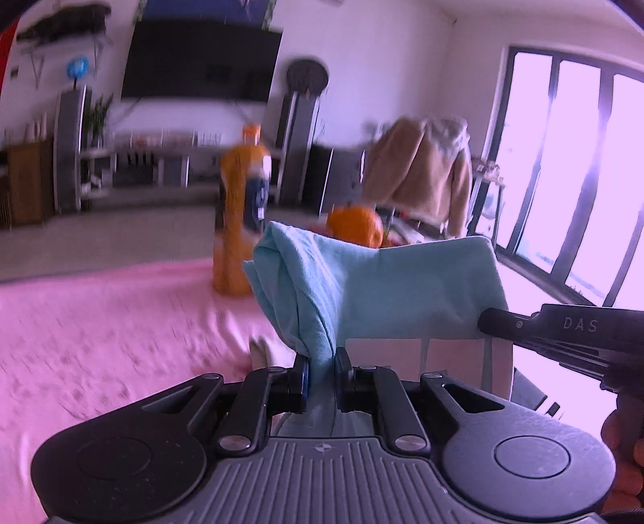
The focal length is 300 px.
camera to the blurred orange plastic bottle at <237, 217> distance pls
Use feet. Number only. 1.4
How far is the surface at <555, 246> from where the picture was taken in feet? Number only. 6.7
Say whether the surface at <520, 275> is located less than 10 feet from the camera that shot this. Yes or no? yes
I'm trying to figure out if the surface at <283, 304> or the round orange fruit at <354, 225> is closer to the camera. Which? surface at <283, 304>
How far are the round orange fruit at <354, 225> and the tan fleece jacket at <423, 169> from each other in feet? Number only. 3.8
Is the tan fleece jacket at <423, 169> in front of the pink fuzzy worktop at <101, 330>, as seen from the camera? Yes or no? no
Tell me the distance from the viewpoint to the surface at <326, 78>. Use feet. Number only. 6.8
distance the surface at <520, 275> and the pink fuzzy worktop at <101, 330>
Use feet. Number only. 9.0
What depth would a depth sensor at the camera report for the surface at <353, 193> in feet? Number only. 7.7
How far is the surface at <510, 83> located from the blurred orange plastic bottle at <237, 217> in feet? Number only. 10.3
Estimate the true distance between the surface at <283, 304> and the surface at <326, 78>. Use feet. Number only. 8.5
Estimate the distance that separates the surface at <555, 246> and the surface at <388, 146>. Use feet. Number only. 6.1
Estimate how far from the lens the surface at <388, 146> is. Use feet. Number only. 4.7
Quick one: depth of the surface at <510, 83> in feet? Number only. 6.6
